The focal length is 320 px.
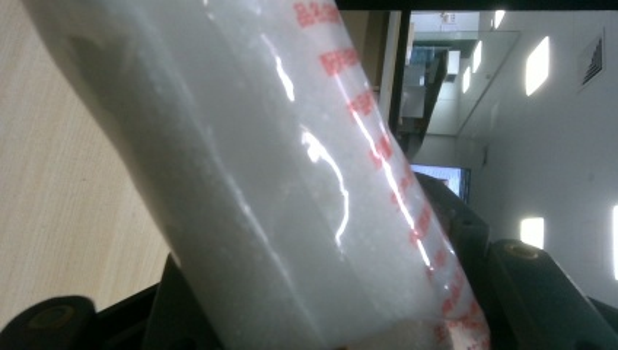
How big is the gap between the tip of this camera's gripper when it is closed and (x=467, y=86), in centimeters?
367.5

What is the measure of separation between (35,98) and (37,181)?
44 mm

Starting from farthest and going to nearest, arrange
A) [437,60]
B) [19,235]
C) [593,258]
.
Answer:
[437,60]
[593,258]
[19,235]

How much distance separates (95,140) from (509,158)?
3.764m

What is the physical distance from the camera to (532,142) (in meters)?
2.988

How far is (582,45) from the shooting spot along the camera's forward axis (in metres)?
2.569

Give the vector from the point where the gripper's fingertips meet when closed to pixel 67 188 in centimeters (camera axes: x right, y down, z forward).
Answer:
(-15.2, 0.2, 7.4)

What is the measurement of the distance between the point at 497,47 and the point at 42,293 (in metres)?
3.911

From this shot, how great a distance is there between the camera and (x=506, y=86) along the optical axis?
3.279 meters

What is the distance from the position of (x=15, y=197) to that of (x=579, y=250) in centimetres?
333.3

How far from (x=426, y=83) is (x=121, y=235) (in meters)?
3.241

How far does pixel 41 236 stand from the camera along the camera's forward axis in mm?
176

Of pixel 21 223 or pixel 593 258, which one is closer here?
pixel 21 223

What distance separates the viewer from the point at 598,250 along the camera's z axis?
2.353m

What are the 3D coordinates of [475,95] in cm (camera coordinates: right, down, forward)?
(174.7, -82.8, 329.1)

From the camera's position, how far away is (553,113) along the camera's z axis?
9.195 feet

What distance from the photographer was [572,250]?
2.562 meters

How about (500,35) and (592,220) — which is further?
(500,35)

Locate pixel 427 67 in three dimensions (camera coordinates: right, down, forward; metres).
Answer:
(1.155, -1.037, 3.060)

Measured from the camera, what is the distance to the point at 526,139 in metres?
3.056

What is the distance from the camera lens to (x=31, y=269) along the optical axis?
0.173 meters

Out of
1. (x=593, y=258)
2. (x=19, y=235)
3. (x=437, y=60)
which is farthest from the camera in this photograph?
(x=437, y=60)

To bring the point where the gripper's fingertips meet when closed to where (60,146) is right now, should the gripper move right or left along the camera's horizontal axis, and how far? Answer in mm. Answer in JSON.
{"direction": "left", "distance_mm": 150}

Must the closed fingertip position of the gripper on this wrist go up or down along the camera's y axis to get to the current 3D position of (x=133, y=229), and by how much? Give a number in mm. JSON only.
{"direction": "down", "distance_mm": 35}

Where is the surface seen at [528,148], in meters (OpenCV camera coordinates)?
(2.119, -0.259, 3.032)

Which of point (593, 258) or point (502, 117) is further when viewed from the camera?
point (502, 117)

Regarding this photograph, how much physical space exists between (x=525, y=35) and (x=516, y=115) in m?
0.771
